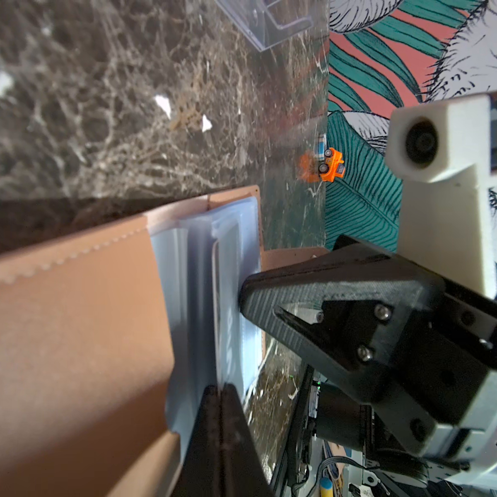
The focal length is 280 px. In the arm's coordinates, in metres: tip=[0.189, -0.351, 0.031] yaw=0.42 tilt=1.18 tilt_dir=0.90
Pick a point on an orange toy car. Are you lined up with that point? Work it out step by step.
Orange toy car: at (332, 168)
Going straight down, the gripper lands at: (189, 390)
Offset right in the picture ≈ 0.372 m
Offset up in the picture ≈ 0.145 m
Picture right, in the arm's axes = (cos(yaw), sin(yaw)) = (cos(0.42), sin(0.42)) = (0.913, 0.408)
Picture up, in the arm's axes = (-sin(yaw), cos(yaw)) = (-0.408, 0.913)
Move = offset right * picture right + offset up * picture up = 0.372 * (0.913, 0.408) + 0.145 * (-0.408, 0.913) = (0.280, 0.284) m
New position = tip + move = (0.189, -0.351) + (0.280, 0.284) = (0.469, -0.067) m
Distance to move = sqrt(0.280^2 + 0.284^2) = 0.399 m
Lined up (within 0.02 m)? 0.399 >= 0.02, so no
